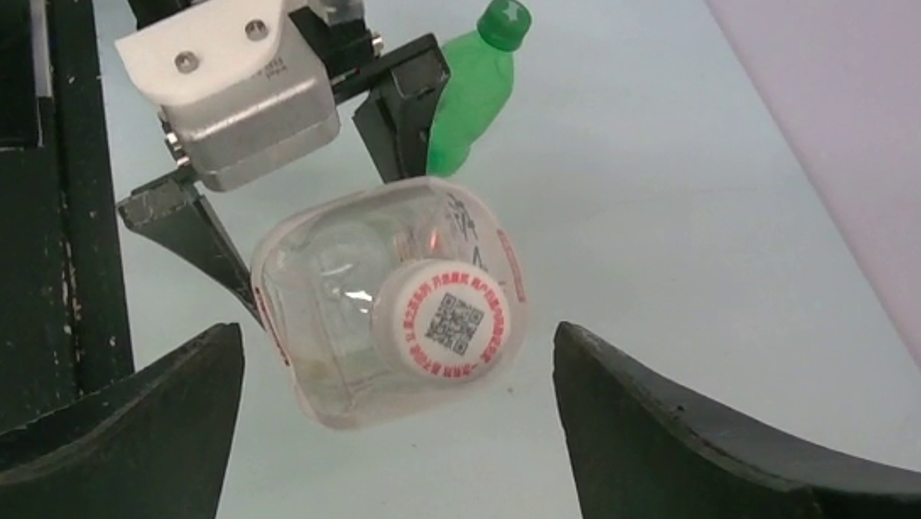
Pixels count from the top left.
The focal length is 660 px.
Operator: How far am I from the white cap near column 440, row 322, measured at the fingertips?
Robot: 1.2 cm, roughly.
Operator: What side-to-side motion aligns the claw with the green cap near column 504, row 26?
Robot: Probably 6.6 cm right.
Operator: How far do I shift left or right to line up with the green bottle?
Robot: Best guess: 5.4 cm right.
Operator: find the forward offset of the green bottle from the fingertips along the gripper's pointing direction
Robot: Looks like 28.9 cm.
